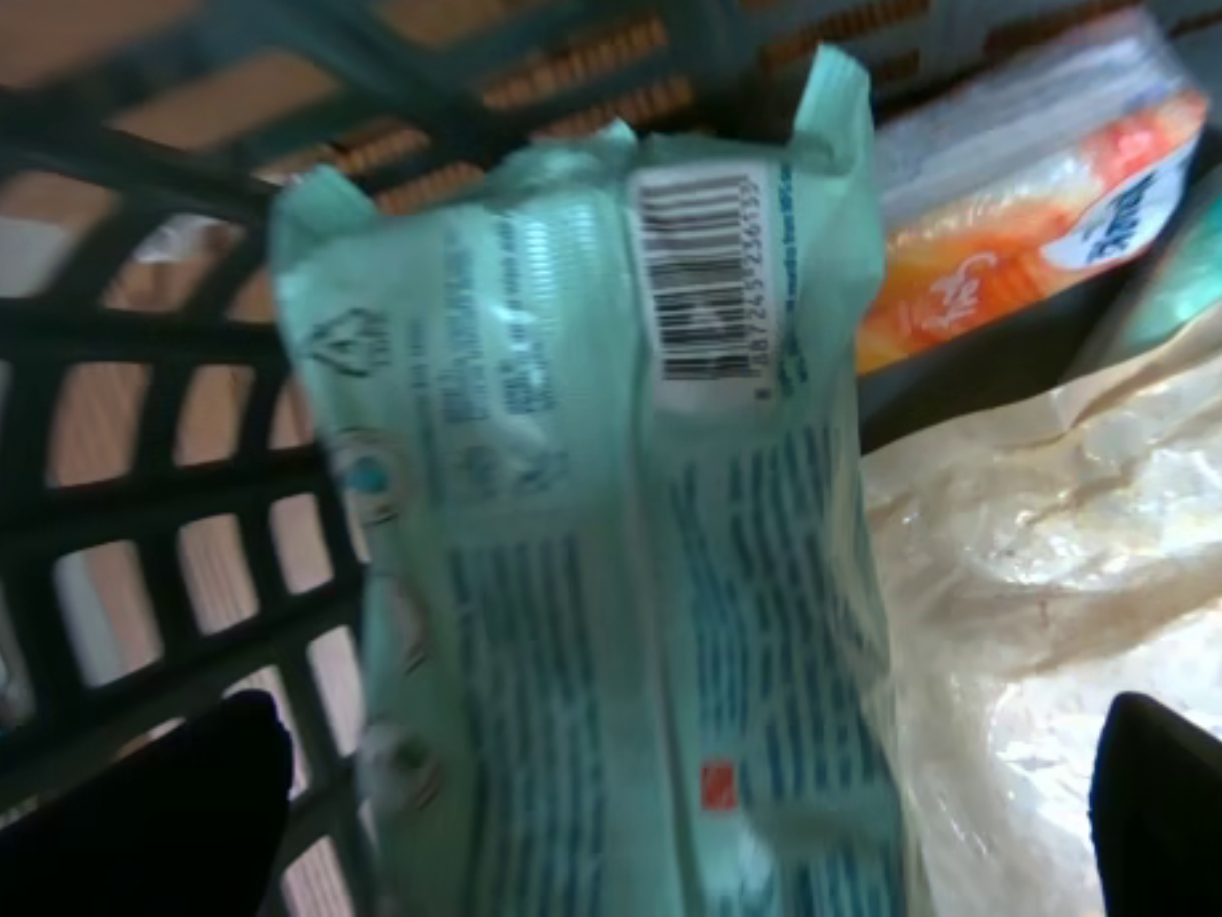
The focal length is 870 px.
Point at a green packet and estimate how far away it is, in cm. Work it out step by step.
Pixel: (567, 336)
Opposite edges: (362, 527), (857, 482)
Apparent span = sqrt((857 - 362)^2 + (527 - 482)^2) = 497 px
Actual span ≈ 6.3 cm
Distance = focal length * actual span / apparent span = 870 * 6.3 / 497 = 11.0 cm
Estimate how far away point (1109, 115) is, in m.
0.13
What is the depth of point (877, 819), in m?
0.09
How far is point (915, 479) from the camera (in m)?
0.19
